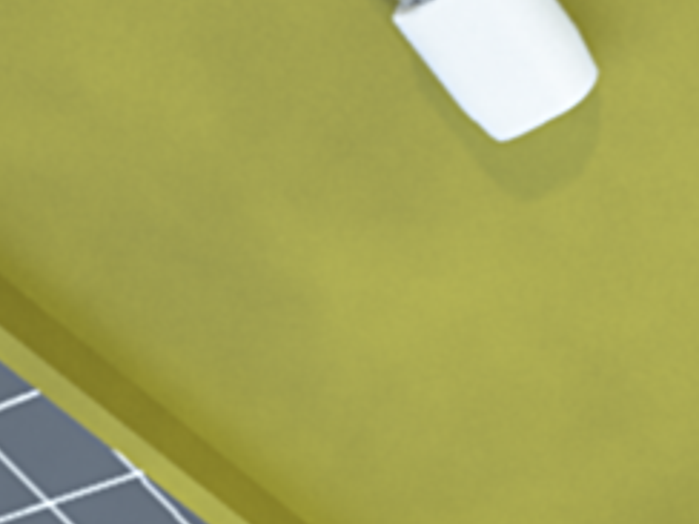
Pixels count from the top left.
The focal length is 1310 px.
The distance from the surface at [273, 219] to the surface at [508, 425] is 5.2 centimeters.
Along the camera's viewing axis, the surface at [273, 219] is 20.3 centimeters out.
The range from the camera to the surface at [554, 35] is 15.9 centimeters.
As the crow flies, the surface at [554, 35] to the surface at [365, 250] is 5.5 centimeters.
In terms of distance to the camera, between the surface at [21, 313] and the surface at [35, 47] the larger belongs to the surface at [21, 313].
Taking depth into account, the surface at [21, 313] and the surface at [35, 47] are 5.1 centimeters apart.
